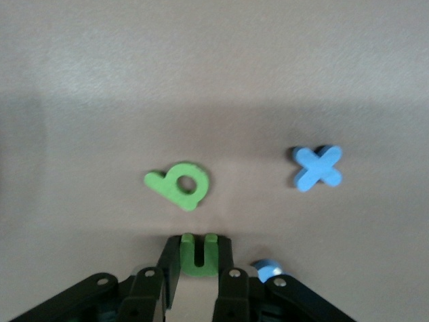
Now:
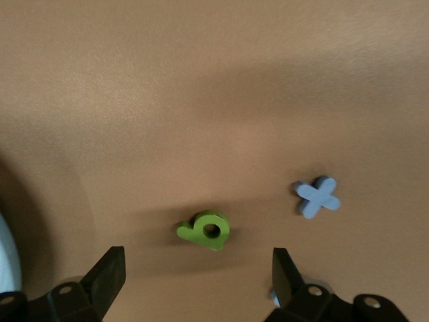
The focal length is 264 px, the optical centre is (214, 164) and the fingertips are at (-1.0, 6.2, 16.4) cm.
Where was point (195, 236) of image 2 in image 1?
[166, 188]
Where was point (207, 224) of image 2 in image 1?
[182, 175]
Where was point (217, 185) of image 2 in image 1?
[204, 135]
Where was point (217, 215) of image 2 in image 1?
[196, 167]
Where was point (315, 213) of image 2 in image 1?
[311, 186]
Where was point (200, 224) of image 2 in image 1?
[175, 173]
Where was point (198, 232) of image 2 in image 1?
[170, 184]
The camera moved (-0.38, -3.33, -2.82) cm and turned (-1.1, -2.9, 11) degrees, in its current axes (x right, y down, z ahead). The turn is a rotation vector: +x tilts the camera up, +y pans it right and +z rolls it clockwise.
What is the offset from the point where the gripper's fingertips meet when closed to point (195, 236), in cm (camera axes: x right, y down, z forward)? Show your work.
Same point in image 1: (166, 188)
Lens distortion: small
Corrected for the turn = (166, 188) rotated by (1.1, 2.9, -11) degrees = (185, 190)
Shift in y = 190 - 236 = -46 px
Pixels from centre = 190 - 164 = 26 px
Depth = (focal length * move down - pixels from centre * move ahead) / shift = (264 * (-3.33) - 26 * (-2.82)) / (-46) = (-879.12 - (-73.32)) / (-46) = -805.8 / (-46) = 17.5 cm
Right of the camera = (x - centre x) * depth / focal length = (195 - 214) * 17.5 / 264 = -1.3 cm
Down from the camera = (y - centre y) * depth / focal length = (236 - 164) * 17.5 / 264 = 4.8 cm
From the fingertips = (right, down, depth) - fingertips = (-1.3, 4.8, 17.5) - (-1.0, 6.2, 16.4) = (-0.3, -1.4, 1.1) cm
Between the fingers? maybe
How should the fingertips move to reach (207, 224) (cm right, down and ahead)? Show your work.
Same point in image 1: (182, 175)
Lens distortion: small
Corrected for the turn = (182, 175) rotated by (1.1, 2.9, -11) degrees = (198, 175)
Shift in y = 175 - 224 = -49 px
Pixels from centre = 175 - 164 = 11 px
Depth = (focal length * move down - pixels from centre * move ahead) / shift = (264 * (-3.33) - 11 * (-2.82)) / (-49) = (-879.12 - (-31.02)) / (-49) = -848.1 / (-49) = 17.3 cm
Right of the camera = (x - centre x) * depth / focal length = (207 - 214) * 17.3 / 264 = -0.5 cm
Down from the camera = (y - centre y) * depth / focal length = (224 - 164) * 17.3 / 264 = 3.9 cm
From the fingertips = (right, down, depth) - fingertips = (-0.5, 3.9, 17.3) - (-1.0, 6.2, 16.4) = (0.5, -2.3, 0.9) cm
Between the fingers? no
